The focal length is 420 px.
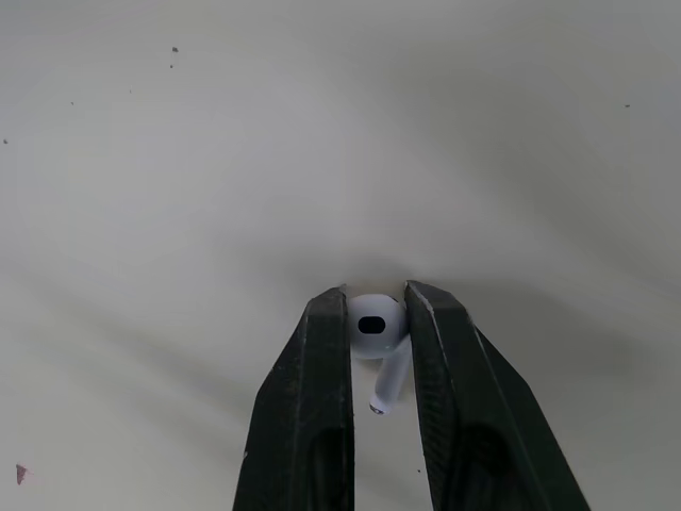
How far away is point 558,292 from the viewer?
10.4cm

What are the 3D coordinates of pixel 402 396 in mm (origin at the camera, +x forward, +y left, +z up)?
(105, -15, -35)

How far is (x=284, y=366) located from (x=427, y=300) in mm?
33

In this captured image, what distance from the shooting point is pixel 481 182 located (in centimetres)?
10.0

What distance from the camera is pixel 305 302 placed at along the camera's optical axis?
11.1cm

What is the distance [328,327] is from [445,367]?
0.022 meters

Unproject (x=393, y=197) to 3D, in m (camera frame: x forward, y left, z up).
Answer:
(0.103, -0.013, 0.015)

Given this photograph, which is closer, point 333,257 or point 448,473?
point 448,473

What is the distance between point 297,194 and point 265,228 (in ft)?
0.040

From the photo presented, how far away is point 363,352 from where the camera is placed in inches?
3.80

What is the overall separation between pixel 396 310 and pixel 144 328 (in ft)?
0.247

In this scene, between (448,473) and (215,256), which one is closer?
(448,473)

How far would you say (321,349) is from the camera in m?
0.072

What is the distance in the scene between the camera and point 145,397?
12.6 cm

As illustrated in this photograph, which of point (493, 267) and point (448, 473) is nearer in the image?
point (448, 473)

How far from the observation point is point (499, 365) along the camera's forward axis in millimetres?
69

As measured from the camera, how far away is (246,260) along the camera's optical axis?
11.1 centimetres

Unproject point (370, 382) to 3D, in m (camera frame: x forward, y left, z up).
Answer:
(0.106, -0.007, -0.032)

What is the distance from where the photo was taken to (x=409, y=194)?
102 millimetres

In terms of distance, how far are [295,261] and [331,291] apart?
0.73 inches

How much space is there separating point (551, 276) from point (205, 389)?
0.100m
